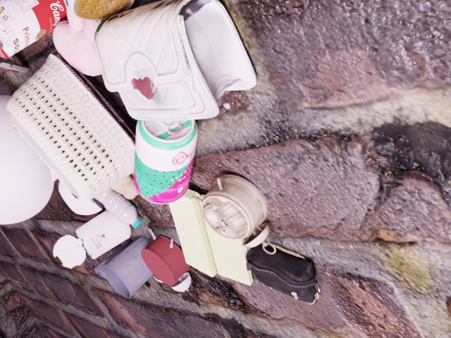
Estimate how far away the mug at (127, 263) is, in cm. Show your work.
Edges: (107, 281), (150, 240)
Actual size ≈ 12.4 cm
Size in pixels = √((150 - 107)² + (281 - 240)²) = 59 px
Focal length ≈ 630 px
Distance from the camera = focal length · actual size / size in pixels = 630 · 12.4 / 59 = 132.4 cm
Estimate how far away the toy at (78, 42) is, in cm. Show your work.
Edges: (67, 8), (101, 74)
Actual size ≈ 11.3 cm
Size in pixels = √((101 - 67)² + (74 - 8)²) = 74 px
Distance from the camera = focal length · actual size / size in pixels = 630 · 11.3 / 74 = 96.2 cm
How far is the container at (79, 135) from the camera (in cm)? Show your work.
Edges: (28, 79), (118, 182)
Actual size ≈ 23.2 cm
Size in pixels = √((118 - 28)² + (182 - 79)²) = 137 px
Distance from the camera = focal length · actual size / size in pixels = 630 · 23.2 / 137 = 106.7 cm
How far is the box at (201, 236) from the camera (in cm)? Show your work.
Edges: (174, 201), (250, 285)
Actual size ≈ 18.7 cm
Size in pixels = √((250 - 174)² + (285 - 201)²) = 113 px
Distance from the camera = focal length · actual size / size in pixels = 630 · 18.7 / 113 = 104.3 cm
